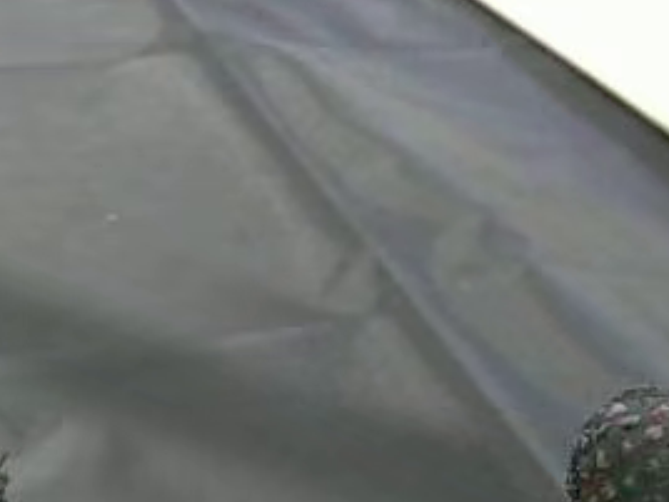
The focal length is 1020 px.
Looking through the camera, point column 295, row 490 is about 239 mm away.
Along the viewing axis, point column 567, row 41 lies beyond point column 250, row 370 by 273 mm.
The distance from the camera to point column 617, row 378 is 298 mm.
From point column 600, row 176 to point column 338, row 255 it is 137 mm.
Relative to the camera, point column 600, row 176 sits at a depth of 422 mm.
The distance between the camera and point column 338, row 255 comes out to 338 mm.
